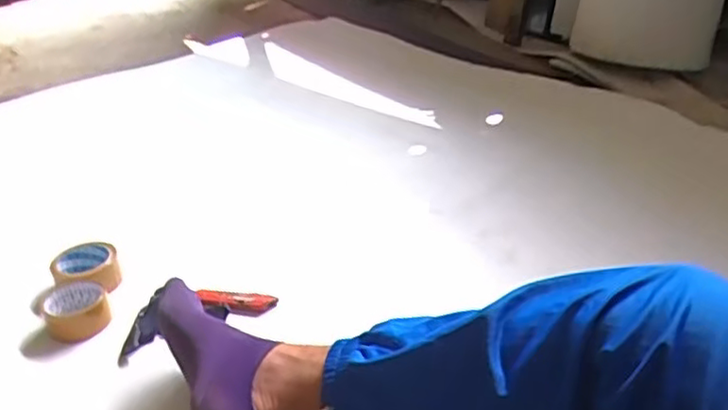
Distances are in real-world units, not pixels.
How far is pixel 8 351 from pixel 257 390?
1.280ft

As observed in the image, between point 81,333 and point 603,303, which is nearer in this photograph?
point 603,303

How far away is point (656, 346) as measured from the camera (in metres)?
0.510

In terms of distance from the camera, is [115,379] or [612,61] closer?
[115,379]

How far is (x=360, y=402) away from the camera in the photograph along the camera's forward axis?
0.645 m

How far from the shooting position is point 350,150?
1.400m

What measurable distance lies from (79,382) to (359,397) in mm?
379

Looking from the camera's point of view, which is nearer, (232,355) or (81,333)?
(232,355)

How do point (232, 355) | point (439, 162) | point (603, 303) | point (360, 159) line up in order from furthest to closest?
point (360, 159)
point (439, 162)
point (232, 355)
point (603, 303)

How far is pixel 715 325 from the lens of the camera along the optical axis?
49.8 centimetres

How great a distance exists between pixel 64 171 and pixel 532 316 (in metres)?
1.279

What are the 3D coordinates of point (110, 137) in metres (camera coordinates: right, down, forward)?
(-0.564, -0.151, 1.453)

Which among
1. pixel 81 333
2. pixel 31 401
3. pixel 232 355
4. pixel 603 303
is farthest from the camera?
pixel 81 333

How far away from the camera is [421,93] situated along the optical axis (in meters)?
1.533

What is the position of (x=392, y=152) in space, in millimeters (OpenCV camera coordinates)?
(58, -108, 1343)

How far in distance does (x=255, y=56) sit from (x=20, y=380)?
3.956 feet

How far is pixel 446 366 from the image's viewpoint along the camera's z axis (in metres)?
0.616

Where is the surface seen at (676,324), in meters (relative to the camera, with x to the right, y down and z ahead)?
(0.245, 0.094, 0.512)

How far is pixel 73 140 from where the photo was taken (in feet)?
4.816

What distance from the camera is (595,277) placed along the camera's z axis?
1.937 feet

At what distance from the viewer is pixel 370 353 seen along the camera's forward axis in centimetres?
64.3

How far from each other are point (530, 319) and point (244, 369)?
299 millimetres

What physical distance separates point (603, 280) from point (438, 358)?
0.167m
